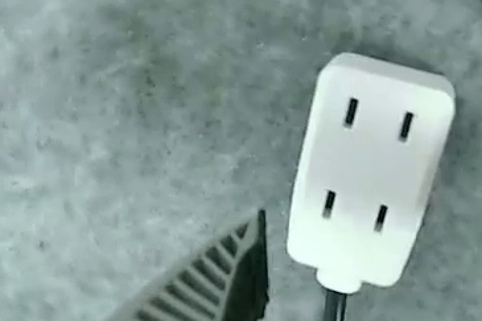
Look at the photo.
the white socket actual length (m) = 0.056
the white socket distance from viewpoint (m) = 0.135
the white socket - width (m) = 0.031
